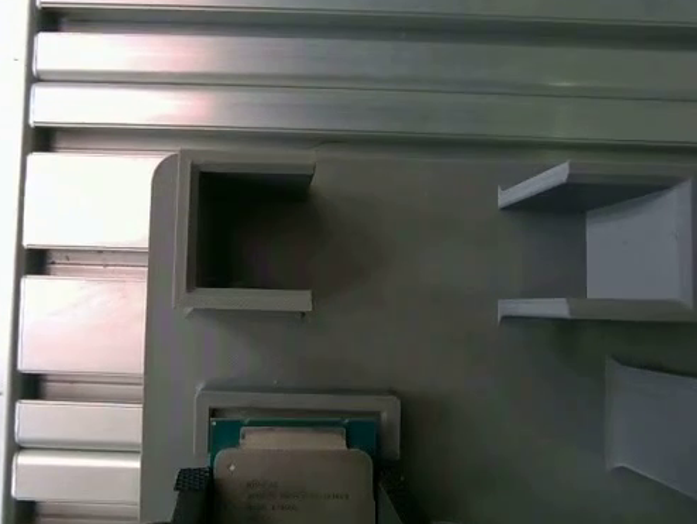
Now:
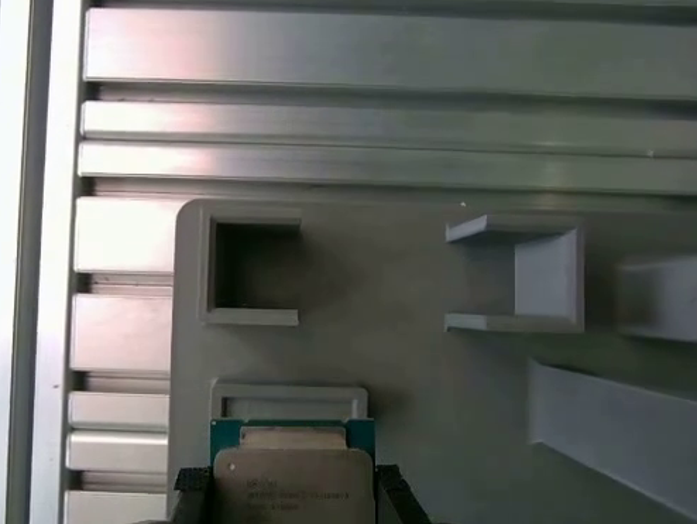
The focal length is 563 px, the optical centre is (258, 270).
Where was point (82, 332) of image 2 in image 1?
[33, 324]
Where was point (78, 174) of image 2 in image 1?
[29, 123]
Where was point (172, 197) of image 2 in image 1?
[149, 152]
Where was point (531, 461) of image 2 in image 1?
[609, 490]
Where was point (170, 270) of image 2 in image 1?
[145, 244]
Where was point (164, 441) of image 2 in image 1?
[136, 463]
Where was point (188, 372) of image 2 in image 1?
[165, 374]
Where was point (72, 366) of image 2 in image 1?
[20, 368]
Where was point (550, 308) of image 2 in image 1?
[648, 290]
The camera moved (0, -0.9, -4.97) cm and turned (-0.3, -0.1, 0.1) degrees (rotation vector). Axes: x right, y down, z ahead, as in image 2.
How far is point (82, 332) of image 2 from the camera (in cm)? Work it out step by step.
In image 1: (33, 324)
Lens distortion: small
With the camera's turn undone = (33, 324) rotated by (0.3, 0.1, -0.1) degrees = (34, 321)
Shift in x = 34 - 82 = -48 px
Pixels from centre = 34 - 258 = -224 px
Depth = (focal length * move right - pixels from centre * move ahead) / shift = (563 * 0 - (-224) * (-4.97)) / (-48) = (0 - 1113.28) / (-48) = -1113.28 / (-48) = 23.2 cm
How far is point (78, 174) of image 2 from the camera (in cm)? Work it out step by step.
In image 1: (29, 123)
Lens distortion: small
With the camera's turn undone = (29, 123) rotated by (0.3, 0.1, -0.1) degrees = (30, 120)
Shift in y = 120 - 174 = -54 px
Pixels from centre = 120 - 270 = -150 px
Depth = (focal length * move down - pixels from centre * move ahead) / shift = (563 * (-0.9) - (-150) * (-4.97)) / (-54) = (-506.7 - 745.5) / (-54) = -1252.2 / (-54) = 23.2 cm
